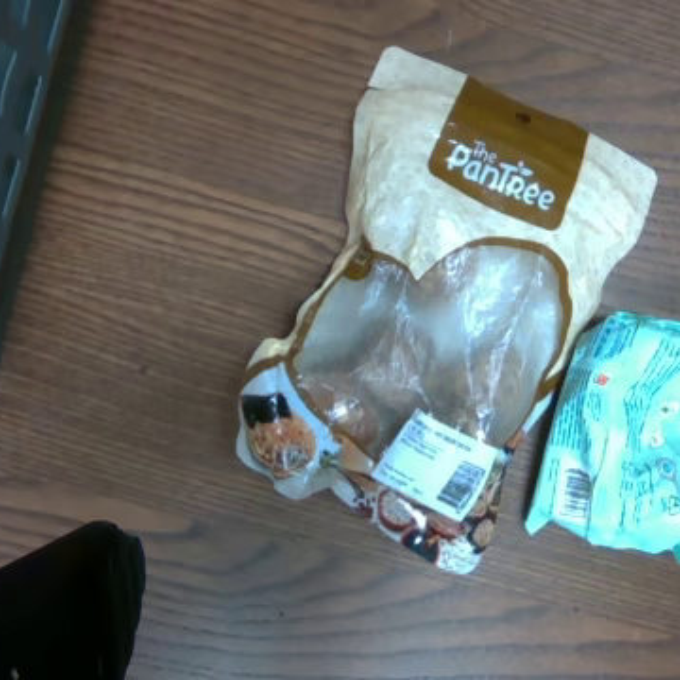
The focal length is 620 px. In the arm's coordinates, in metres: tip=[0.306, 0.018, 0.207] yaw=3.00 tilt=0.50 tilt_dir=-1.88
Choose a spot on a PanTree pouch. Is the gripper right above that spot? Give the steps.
PanTree pouch: at (393, 397)
Spot straight below the gripper: (385, 431)
Offset right in the picture ≈ 0.003 m
Offset up in the picture ≈ 0.016 m
Picture right, in the arm's axes = (cos(yaw), sin(yaw)) = (cos(3.00), sin(3.00)) = (-0.990, 0.141)
Picture up, in the arm's axes = (-sin(yaw), cos(yaw)) = (-0.141, -0.990)
Move = offset right × picture right + offset up × picture up = 0.003 × (-0.990, 0.141) + 0.016 × (-0.141, -0.990) = (-0.005, -0.015) m
New position = tip + move = (0.306, 0.018) + (-0.005, -0.015) = (0.301, 0.003) m
Distance to move = √((-0.005)² + (-0.015)²) = 0.016 m
Lined up (within 0.02 m)? 0.016 < 0.02, so yes
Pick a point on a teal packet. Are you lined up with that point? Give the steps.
Teal packet: at (648, 369)
Spot straight below the gripper: (385, 431)
Offset right in the picture ≈ 0.122 m
Offset up in the picture ≈ 0.030 m
Picture right, in the arm's axes = (cos(yaw), sin(yaw)) = (cos(3.00), sin(3.00)) = (-0.990, 0.141)
Picture up, in the arm's axes = (-sin(yaw), cos(yaw)) = (-0.141, -0.990)
Move = offset right × picture right + offset up × picture up = 0.122 × (-0.990, 0.141) + 0.030 × (-0.141, -0.990) = (-0.125, -0.012) m
New position = tip + move = (0.306, 0.018) + (-0.125, -0.012) = (0.181, 0.006) m
Distance to move = √((-0.125)² + (-0.012)²) = 0.126 m
Lined up (within 0.02 m)? 0.126 ≥ 0.02, so no
